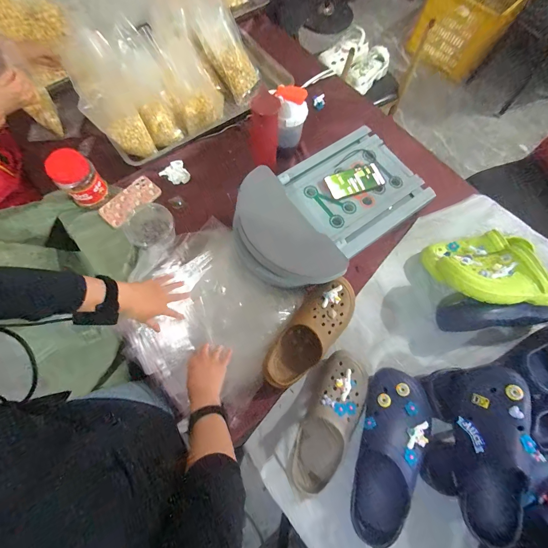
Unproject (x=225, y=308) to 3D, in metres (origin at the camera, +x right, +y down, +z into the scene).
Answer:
(-0.116, 0.082, 0.667)

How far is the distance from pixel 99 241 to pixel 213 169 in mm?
357

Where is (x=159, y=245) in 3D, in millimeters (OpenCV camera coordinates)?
(-265, -66, 643)

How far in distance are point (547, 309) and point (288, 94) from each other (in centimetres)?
75.7

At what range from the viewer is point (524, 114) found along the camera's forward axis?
1.676 meters

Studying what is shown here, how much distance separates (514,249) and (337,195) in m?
0.411

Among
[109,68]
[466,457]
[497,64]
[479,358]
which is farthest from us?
[497,64]

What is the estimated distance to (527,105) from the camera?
5.370ft

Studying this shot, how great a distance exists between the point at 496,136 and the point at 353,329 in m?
1.875

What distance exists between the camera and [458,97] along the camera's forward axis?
1.747 metres

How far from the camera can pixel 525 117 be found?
168.9 centimetres

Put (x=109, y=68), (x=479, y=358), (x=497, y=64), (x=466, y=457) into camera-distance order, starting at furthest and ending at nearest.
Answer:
(x=497, y=64) → (x=109, y=68) → (x=479, y=358) → (x=466, y=457)

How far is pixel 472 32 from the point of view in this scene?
5.060 feet

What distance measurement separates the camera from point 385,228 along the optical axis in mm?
710

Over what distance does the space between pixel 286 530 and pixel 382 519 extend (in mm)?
606

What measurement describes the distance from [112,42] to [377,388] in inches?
42.63

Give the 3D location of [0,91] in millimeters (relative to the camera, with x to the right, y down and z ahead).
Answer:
(-611, -409, 622)

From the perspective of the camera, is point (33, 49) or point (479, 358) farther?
point (33, 49)

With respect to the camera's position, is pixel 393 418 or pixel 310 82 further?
pixel 310 82

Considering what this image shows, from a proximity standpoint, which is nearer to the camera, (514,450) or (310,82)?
(514,450)

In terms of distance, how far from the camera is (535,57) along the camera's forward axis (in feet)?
4.872

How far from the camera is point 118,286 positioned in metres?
0.491

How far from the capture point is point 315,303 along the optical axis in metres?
0.628
